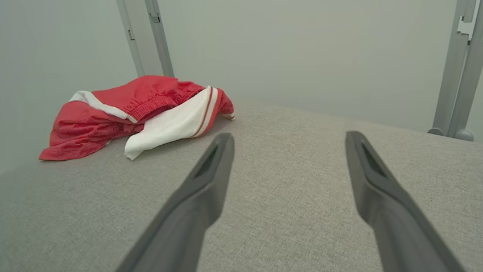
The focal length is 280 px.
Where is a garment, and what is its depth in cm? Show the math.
Location: (103, 115)
Opposite edges: (49, 138), (227, 96)
Size in pixels = sqrt((227 - 49)**2 + (138 - 96)**2) = 183 px
True size ~ 27.3 cm
Depth = focal length * true size / size in pixels = 280 * 27.3 / 183 = 41.8 cm
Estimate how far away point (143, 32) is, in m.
0.935
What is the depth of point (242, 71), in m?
0.854
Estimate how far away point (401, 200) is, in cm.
7.8
